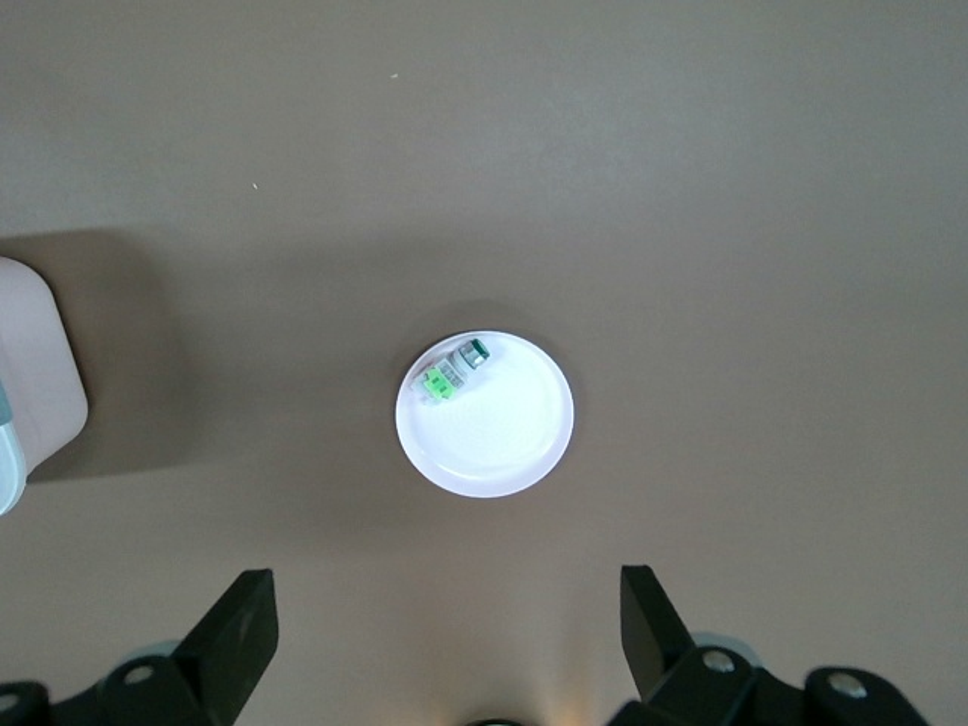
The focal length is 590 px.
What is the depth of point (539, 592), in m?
0.689
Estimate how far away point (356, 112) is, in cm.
54.1
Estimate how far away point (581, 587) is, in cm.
68.8
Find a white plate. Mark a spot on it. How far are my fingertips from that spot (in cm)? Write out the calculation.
Where the fingertips would meet: at (448, 578), depth ≈ 16.4 cm
White plate: at (489, 442), depth ≈ 63.1 cm
Forward = object depth - fingertip depth = 63.1 - 16.4 = 46.7 cm
Right of the fingertips ≈ 1.3 cm
Down from the fingertips ≈ 2.3 cm
Total distance = sqrt(forward^2 + right^2 + down^2) = sqrt(46.7^2 + 1.3^2 + 2.3^2) = 46.8 cm
